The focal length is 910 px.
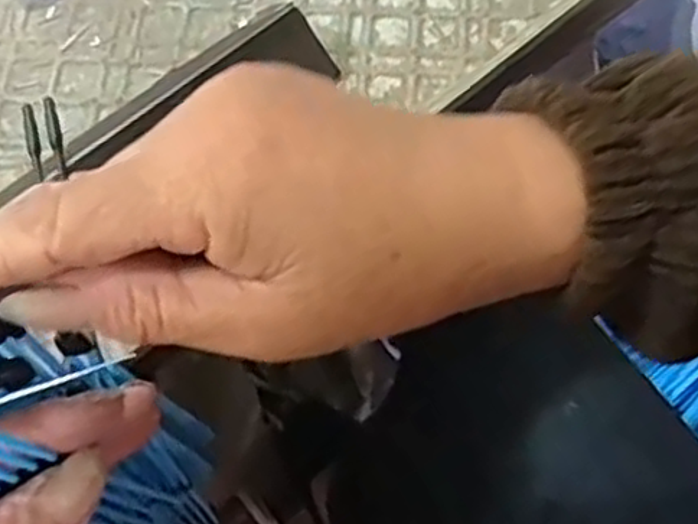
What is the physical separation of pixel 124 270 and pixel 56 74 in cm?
21.1

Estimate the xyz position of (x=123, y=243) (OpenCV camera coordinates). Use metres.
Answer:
(-0.047, -0.004, 0.195)

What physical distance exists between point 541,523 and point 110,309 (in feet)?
1.189

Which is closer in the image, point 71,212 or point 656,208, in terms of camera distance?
point 71,212

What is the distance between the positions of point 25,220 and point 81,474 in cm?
8.3

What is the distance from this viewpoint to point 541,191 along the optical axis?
0.221m

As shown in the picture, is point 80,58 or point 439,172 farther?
point 80,58

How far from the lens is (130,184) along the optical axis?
19.1cm

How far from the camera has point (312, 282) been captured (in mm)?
197

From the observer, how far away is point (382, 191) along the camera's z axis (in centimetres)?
20.3

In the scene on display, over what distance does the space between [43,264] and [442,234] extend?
0.086 metres

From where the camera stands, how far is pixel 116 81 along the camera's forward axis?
38.4cm

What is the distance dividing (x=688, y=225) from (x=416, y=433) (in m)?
0.369

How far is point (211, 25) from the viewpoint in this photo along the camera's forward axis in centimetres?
39.2

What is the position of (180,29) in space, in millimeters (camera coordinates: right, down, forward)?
(-73, -101, 392)

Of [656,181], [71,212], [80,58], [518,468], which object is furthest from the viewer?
[518,468]

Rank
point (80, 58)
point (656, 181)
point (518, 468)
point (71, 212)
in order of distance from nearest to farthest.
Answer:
point (71, 212) → point (656, 181) → point (80, 58) → point (518, 468)

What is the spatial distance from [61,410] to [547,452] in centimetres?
33.1

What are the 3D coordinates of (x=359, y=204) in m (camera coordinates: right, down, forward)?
(0.002, -0.013, 0.199)

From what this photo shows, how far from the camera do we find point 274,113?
0.653ft

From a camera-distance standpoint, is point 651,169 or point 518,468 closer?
point 651,169

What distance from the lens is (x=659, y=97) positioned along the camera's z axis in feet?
0.728

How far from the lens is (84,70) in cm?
38.7
